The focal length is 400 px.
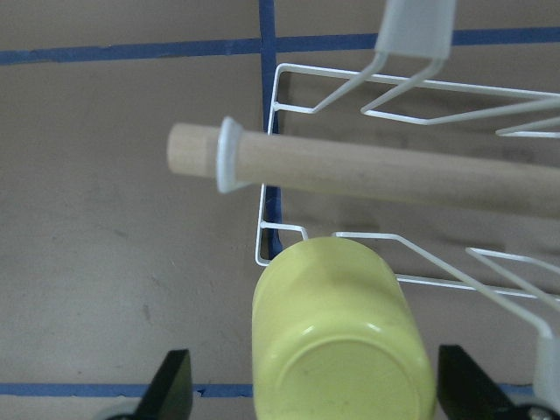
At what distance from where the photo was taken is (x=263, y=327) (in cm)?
14.1

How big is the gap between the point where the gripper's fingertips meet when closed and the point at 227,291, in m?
0.134

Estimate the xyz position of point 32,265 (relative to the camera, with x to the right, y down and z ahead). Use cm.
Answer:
(-18.1, 4.2, 28.9)

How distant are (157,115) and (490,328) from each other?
271 millimetres

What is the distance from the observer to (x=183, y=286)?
0.285 meters

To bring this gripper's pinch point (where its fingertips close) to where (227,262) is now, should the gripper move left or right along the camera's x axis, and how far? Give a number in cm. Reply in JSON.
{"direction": "left", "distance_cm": 5.1}

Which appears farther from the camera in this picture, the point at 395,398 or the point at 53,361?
the point at 53,361

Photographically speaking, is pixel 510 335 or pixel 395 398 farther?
pixel 510 335

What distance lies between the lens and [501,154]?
0.269m

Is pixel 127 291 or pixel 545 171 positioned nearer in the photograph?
pixel 545 171

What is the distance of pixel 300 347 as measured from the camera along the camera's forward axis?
122 millimetres

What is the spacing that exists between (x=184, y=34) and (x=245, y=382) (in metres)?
0.246

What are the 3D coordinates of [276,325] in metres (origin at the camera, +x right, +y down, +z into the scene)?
(-0.003, 0.039, 0.134)

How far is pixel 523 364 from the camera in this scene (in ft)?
0.911

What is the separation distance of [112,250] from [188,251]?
0.055 m

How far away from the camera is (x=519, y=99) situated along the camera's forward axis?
26.4cm

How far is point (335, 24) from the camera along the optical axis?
26.7 cm

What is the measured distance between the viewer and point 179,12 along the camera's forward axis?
0.271 meters

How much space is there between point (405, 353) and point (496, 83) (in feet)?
0.712

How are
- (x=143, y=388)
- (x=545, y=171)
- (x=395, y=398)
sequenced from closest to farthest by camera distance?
(x=545, y=171) < (x=395, y=398) < (x=143, y=388)

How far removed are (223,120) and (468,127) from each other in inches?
6.45

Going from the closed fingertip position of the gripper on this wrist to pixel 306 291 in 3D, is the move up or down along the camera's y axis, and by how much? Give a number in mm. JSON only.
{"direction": "up", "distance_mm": 30}

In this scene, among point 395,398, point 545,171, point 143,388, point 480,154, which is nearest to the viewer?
point 545,171

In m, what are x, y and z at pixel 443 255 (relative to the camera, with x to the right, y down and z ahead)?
(0.107, 0.032, 0.275)

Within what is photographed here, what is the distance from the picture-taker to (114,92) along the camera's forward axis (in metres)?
0.277

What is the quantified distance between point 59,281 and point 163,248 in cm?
8.1

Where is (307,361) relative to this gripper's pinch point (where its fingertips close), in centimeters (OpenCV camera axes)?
(-0.4, -1.4, -3.8)
